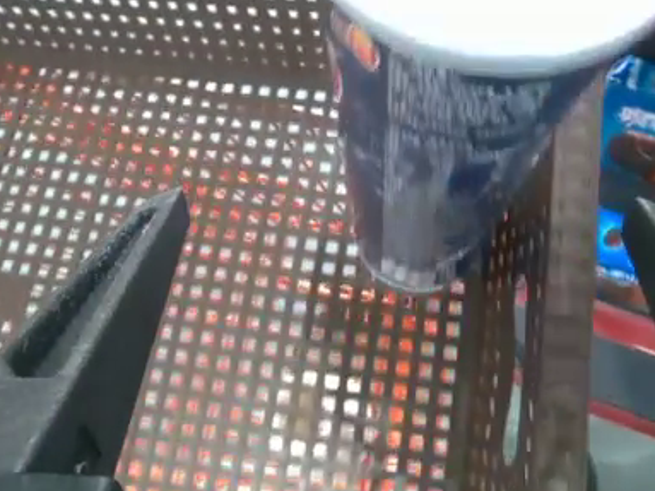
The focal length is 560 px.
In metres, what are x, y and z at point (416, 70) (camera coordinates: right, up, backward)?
(0.016, 0.030, -0.096)

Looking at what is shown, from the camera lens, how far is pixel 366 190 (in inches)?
6.57

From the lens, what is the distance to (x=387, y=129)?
12.3 centimetres

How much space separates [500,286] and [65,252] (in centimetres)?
22.9

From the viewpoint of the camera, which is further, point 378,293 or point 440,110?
point 378,293

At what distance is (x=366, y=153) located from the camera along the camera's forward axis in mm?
143

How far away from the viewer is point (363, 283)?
285 mm

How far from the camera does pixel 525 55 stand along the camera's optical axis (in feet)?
0.282

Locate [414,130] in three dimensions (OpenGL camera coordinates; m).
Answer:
(0.018, 0.024, -0.116)

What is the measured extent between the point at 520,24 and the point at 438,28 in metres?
0.013

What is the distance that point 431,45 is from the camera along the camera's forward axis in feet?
0.290

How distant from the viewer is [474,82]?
0.307 feet

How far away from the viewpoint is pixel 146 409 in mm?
280

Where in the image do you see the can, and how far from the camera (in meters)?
(455,154), 0.120 meters

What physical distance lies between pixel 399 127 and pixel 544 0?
0.040 meters

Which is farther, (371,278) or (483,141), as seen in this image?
(371,278)

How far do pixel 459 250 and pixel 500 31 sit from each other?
111 mm
